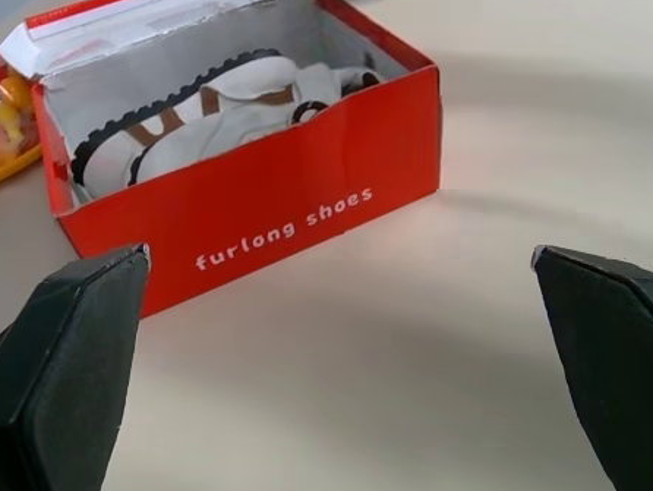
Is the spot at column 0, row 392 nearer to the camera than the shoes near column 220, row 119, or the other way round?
the spot at column 0, row 392
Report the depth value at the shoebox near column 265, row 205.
0.289 metres
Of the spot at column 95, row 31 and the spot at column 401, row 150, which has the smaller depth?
the spot at column 401, row 150
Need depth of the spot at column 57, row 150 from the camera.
0.319 metres
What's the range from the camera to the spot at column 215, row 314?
0.294 metres
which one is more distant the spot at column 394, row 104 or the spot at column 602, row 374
the spot at column 394, row 104
